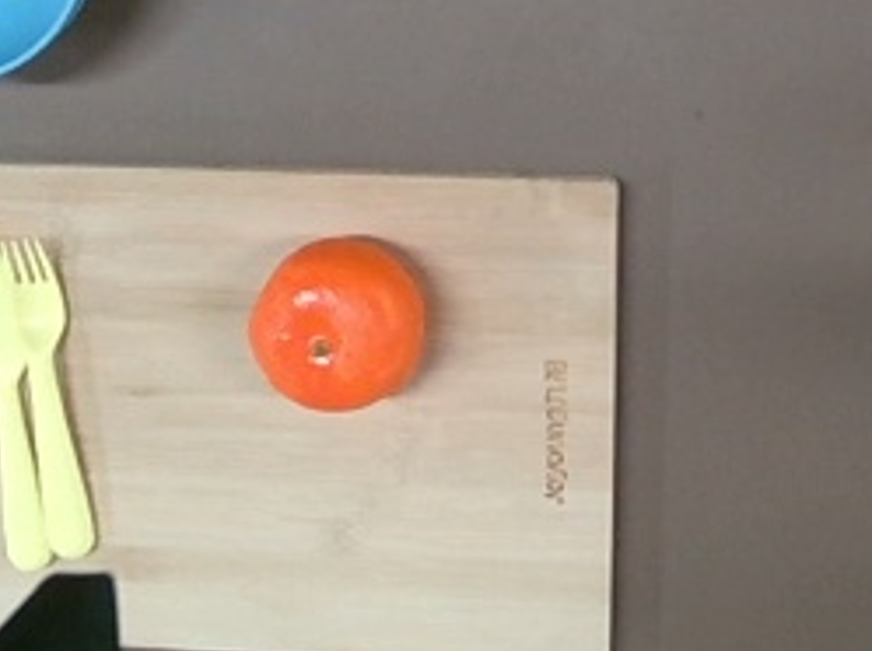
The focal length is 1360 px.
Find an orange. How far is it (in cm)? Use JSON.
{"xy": [334, 327], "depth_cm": 57.1}
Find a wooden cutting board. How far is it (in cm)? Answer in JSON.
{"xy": [428, 526], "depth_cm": 64.4}
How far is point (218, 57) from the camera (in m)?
0.628
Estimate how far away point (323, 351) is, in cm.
57.6
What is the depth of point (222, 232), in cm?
62.7
